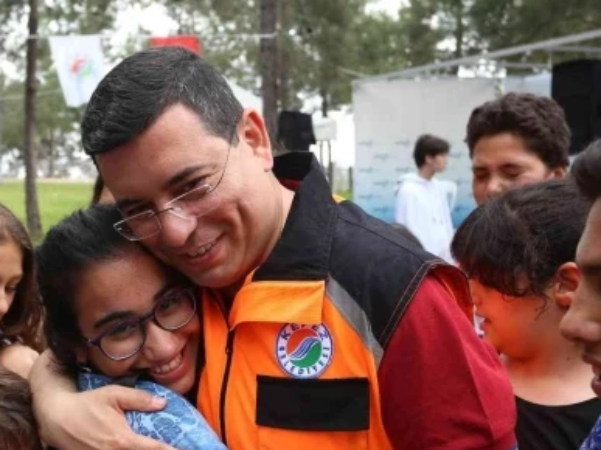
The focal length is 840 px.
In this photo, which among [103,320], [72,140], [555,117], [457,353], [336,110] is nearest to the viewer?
[457,353]

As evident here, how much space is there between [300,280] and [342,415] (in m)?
0.22

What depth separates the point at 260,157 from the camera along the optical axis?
1.58 m

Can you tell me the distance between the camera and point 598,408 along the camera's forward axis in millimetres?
1859

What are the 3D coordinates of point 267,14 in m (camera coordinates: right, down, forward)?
(-0.50, -3.11, 12.63)

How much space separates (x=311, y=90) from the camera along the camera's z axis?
104 feet

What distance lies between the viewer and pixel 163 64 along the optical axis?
1457 mm

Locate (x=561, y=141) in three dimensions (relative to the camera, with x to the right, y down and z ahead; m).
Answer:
(1.00, -0.32, 3.40)

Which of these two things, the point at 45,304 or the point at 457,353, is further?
the point at 45,304

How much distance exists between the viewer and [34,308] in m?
2.28

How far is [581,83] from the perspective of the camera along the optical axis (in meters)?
7.52

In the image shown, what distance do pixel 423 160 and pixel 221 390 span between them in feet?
23.0

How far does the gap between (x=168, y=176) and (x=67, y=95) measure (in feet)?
35.1

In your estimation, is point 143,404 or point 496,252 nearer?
point 143,404

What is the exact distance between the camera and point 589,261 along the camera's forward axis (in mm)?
1191

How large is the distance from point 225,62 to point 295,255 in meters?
33.6

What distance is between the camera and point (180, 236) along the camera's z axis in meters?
1.41

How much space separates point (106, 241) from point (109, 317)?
14 cm

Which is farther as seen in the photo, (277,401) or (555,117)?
(555,117)

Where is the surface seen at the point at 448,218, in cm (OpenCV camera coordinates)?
(147, -7, 874)

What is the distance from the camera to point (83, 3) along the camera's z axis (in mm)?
14659

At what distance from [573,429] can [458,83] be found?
37.6 ft

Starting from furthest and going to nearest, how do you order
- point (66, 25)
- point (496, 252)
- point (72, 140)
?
point (72, 140), point (66, 25), point (496, 252)
